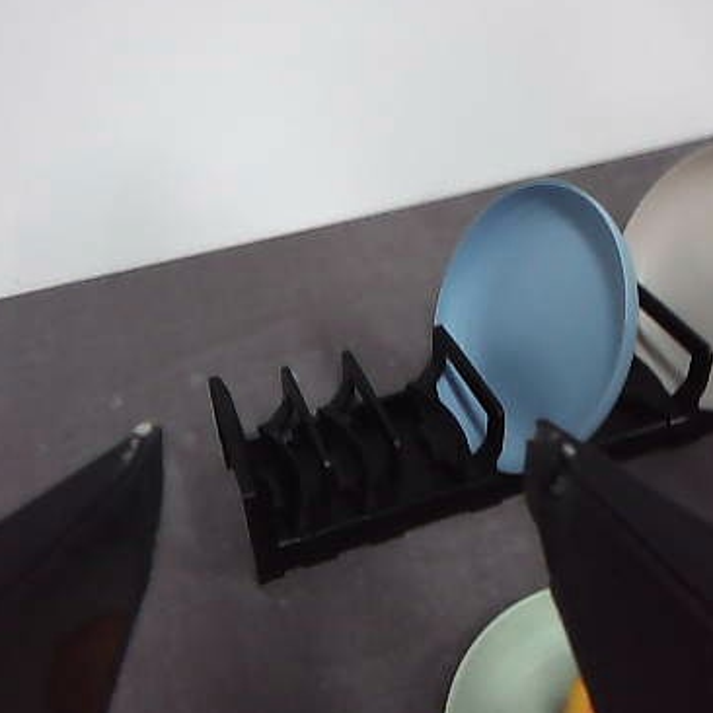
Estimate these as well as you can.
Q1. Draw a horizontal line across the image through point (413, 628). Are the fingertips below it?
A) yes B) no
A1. B)

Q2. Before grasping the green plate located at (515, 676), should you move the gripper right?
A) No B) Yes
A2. B)

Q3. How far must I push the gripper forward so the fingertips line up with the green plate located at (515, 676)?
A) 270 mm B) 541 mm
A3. A)

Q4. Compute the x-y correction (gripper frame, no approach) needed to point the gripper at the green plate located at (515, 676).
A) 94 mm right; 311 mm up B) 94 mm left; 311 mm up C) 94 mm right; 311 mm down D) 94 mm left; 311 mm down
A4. C)

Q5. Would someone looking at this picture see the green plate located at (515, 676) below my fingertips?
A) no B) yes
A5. B)

